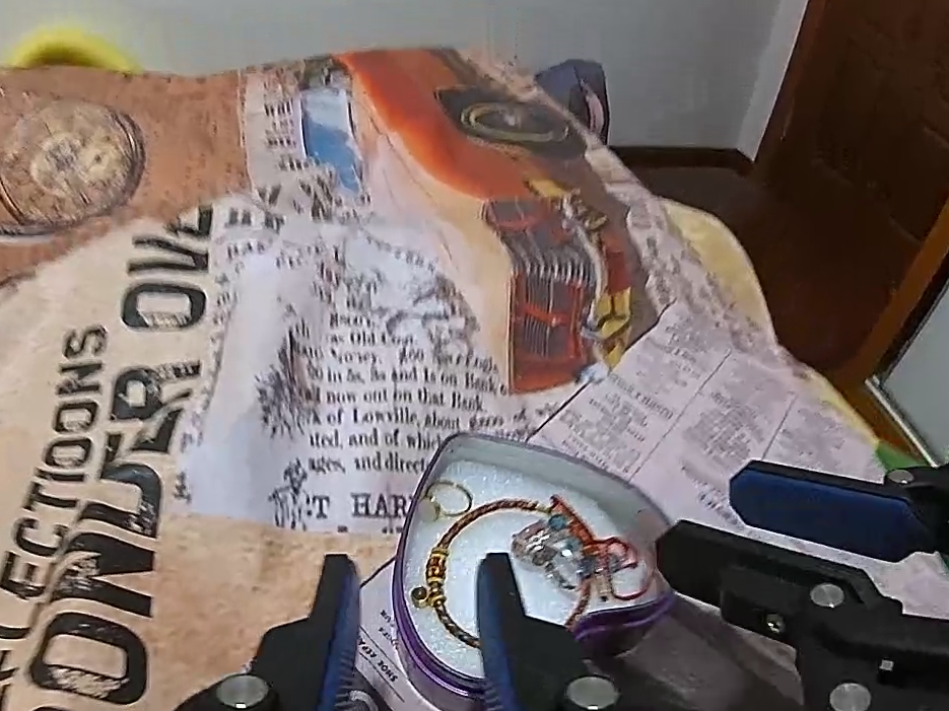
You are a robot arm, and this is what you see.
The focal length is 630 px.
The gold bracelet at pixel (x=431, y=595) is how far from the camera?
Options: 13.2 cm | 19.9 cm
19.9 cm
